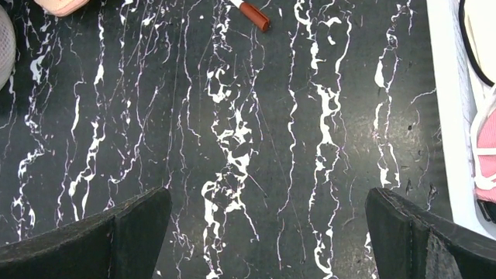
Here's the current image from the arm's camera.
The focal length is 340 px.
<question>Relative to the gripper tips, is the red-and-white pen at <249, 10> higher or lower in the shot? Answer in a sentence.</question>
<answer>In the shot, the red-and-white pen at <249, 10> appears higher than the gripper tips.</answer>
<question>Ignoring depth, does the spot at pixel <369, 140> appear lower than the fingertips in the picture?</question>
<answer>No.</answer>
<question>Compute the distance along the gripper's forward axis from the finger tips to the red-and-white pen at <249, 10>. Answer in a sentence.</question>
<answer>Along the gripper's pointing direction, the red-and-white pen at <249, 10> lies ahead of the fingertips by 28.2 centimeters.</answer>
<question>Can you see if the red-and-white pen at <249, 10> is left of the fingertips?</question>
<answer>Yes</answer>
